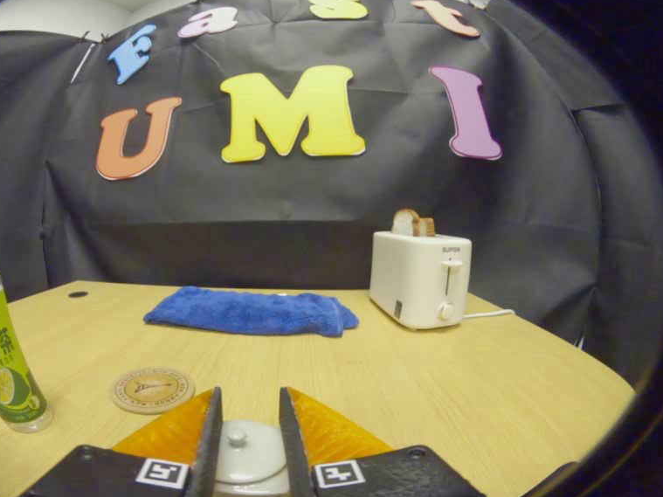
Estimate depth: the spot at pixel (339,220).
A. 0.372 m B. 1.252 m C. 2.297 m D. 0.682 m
D
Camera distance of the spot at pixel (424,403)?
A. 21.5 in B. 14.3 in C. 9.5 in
C
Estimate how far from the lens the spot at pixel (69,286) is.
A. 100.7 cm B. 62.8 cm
B
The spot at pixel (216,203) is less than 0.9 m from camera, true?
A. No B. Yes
B
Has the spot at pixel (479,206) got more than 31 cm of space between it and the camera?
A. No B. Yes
B
